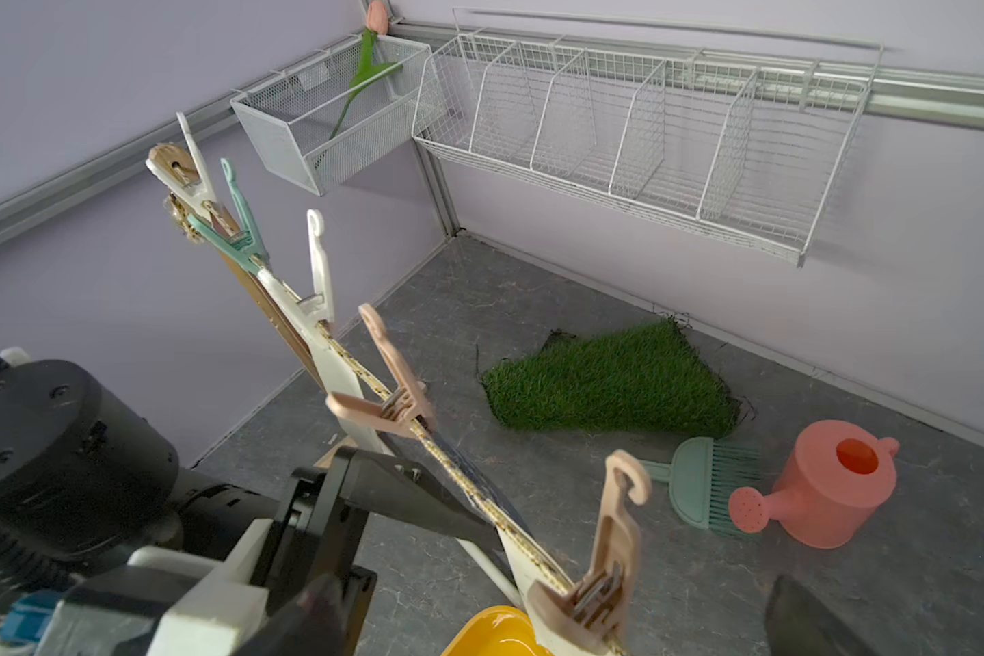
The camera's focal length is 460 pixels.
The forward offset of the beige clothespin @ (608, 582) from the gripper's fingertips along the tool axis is 27 mm.
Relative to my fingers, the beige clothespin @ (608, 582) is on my right.
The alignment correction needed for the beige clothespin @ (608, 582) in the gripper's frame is 16 mm to the right and 28 mm down.
